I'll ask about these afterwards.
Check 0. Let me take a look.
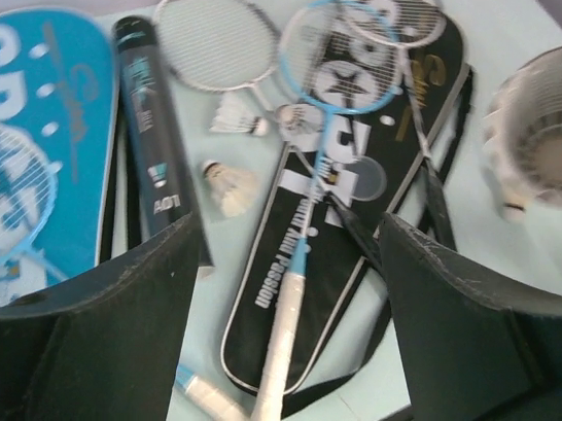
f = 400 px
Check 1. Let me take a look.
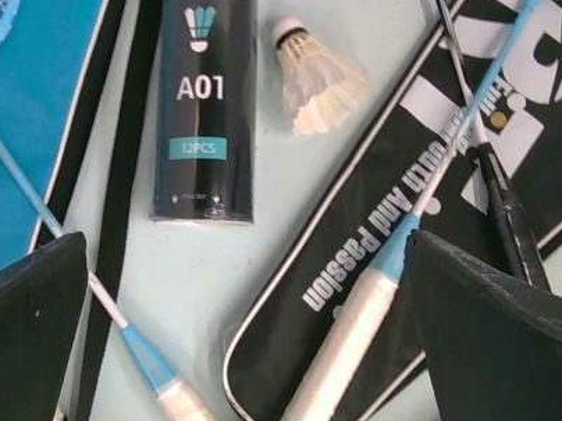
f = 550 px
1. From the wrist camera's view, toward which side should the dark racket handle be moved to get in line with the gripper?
Left
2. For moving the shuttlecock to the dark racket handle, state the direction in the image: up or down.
Down
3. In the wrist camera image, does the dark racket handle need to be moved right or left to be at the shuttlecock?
Left
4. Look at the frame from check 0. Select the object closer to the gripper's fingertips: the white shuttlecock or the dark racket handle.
The white shuttlecock
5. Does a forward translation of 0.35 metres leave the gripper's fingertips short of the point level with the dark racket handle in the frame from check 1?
No
